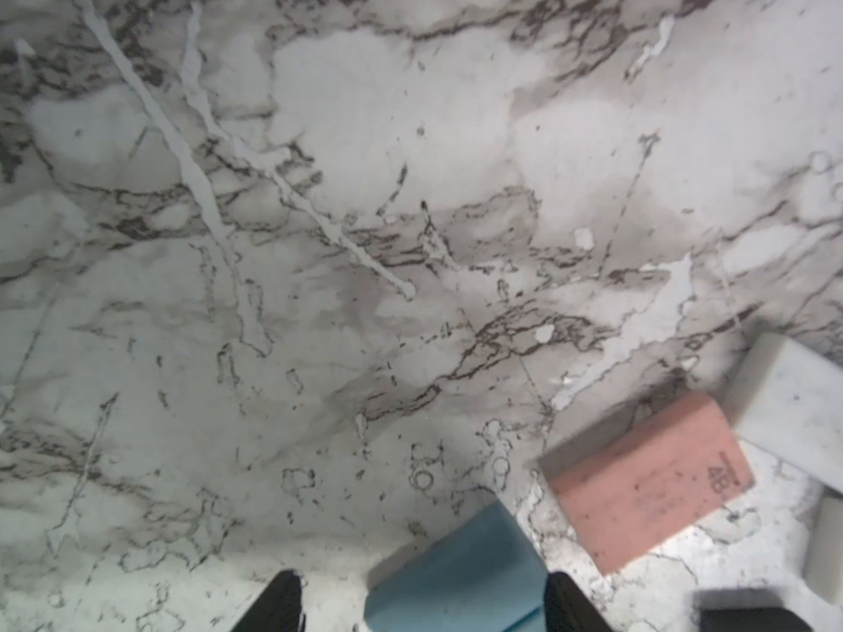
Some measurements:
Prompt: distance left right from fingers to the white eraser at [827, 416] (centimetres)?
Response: 9.6 centimetres right.

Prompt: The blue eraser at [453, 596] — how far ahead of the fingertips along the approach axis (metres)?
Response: 0.007 metres.

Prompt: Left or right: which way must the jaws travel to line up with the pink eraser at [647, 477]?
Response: Right.

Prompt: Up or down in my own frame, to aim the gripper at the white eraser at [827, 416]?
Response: Up.

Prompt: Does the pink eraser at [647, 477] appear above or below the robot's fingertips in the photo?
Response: Above.

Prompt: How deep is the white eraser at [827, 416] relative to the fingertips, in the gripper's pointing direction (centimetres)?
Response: 2.1 centimetres.

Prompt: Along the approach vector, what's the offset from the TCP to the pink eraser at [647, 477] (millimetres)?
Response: 16 millimetres.

